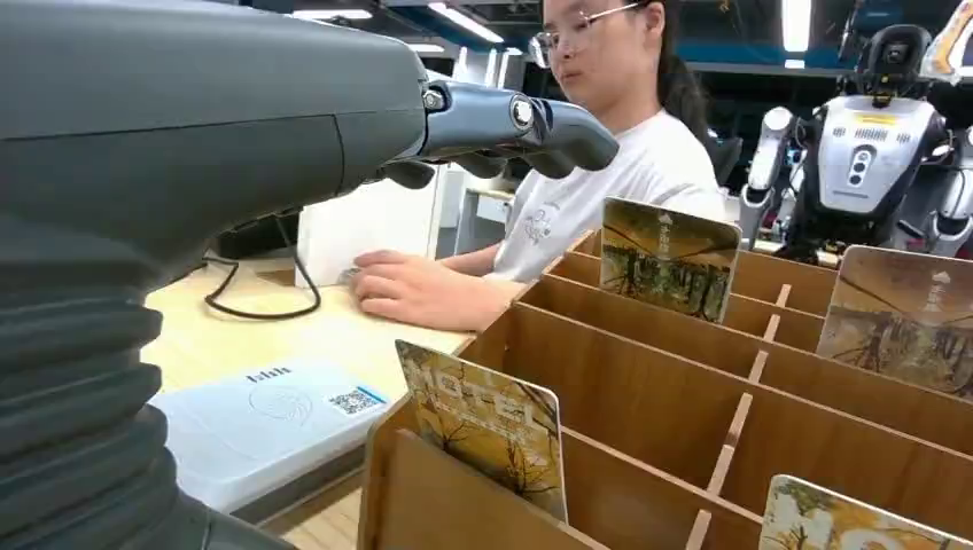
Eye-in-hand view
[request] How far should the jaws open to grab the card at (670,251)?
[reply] 2.0 inches
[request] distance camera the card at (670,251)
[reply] 7.4 inches
